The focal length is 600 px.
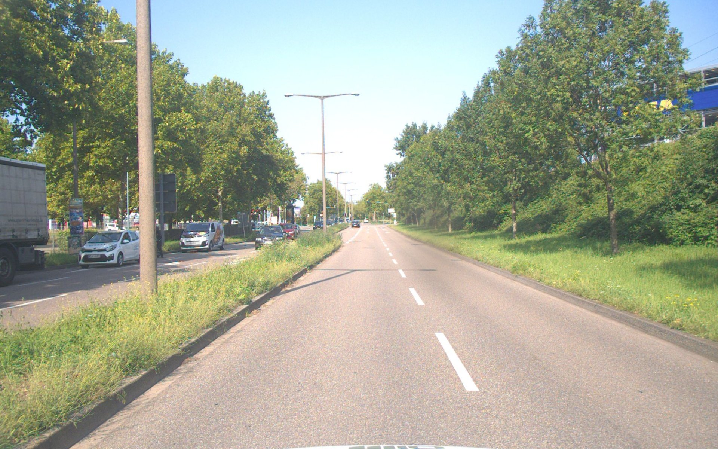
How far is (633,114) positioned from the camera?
18.2 metres

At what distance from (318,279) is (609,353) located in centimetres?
1040

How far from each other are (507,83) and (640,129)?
5.39m

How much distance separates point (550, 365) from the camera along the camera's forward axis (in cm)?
667

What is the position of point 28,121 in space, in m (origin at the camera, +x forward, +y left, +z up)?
(23.57, 13.14, 3.70)

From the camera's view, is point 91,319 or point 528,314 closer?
point 91,319

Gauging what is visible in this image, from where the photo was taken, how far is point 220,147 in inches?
2200

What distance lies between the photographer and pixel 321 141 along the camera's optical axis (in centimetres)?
4255

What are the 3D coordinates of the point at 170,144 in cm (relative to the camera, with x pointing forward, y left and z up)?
(3315, 1066, 400)

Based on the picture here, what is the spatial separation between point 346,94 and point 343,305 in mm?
32812

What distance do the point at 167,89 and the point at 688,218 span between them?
90.3ft

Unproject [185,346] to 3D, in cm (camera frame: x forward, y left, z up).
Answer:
(663, 197, -132)

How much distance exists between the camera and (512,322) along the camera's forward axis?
31.1 feet

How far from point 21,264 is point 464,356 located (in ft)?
51.1

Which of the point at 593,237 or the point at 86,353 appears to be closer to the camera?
the point at 86,353

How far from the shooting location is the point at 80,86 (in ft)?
70.7

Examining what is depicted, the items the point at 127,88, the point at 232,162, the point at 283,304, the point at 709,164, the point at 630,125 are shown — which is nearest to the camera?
the point at 283,304

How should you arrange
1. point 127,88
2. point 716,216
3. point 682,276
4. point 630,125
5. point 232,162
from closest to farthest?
point 682,276
point 630,125
point 716,216
point 127,88
point 232,162

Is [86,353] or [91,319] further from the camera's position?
[91,319]

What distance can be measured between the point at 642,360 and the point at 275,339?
4.55m

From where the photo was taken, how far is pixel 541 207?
154ft

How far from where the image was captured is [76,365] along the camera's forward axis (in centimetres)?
512

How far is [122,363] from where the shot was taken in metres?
5.27
